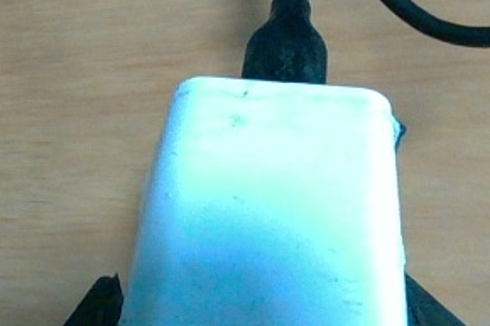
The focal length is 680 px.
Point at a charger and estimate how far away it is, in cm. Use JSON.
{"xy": [264, 306], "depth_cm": 8.1}
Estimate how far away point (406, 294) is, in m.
0.087
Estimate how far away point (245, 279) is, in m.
0.083
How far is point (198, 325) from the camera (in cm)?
8.0
